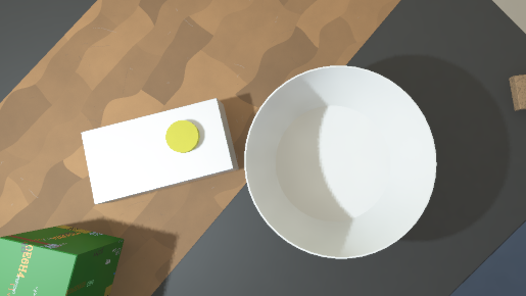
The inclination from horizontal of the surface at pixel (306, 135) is 0°.
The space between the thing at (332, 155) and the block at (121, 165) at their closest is 1.0 in.
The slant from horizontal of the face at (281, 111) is 73°.
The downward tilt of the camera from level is 84°.
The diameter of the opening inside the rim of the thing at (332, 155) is 6.9 in.
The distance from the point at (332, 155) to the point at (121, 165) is 8.9 in.
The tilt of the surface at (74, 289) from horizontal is 90°.
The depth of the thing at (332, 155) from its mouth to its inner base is 3.6 in.
